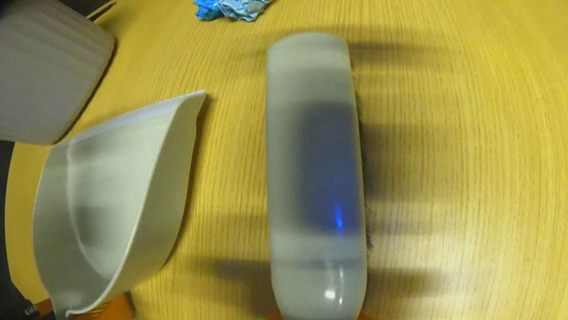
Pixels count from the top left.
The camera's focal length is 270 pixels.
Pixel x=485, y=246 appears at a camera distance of twelve centimetres.
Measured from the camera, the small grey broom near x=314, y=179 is nine centimetres away.
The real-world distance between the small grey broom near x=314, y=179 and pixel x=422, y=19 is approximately eighteen centimetres.
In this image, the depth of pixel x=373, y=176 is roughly fifteen centimetres.
